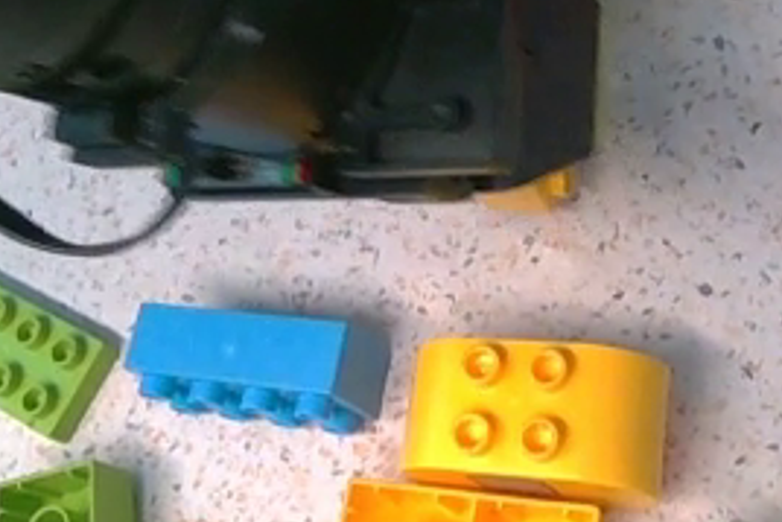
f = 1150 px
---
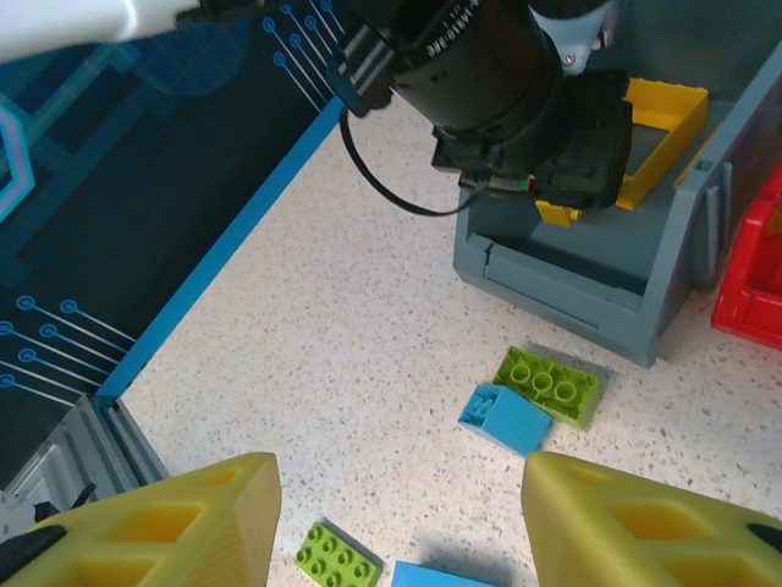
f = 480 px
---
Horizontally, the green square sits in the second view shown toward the right.
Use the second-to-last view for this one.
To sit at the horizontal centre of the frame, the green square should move right.
